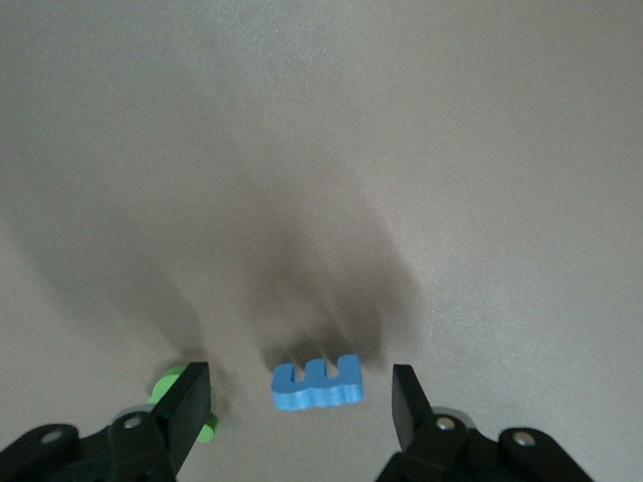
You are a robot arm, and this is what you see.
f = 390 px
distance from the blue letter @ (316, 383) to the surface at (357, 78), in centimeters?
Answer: 11.7 centimeters.
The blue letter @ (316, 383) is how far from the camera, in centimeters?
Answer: 14.7 centimeters.
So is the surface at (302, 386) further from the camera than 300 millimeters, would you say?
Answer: No.
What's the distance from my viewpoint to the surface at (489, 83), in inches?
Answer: 5.8 inches.
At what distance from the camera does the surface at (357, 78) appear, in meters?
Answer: 0.148 meters.
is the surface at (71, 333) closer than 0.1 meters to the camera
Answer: No.
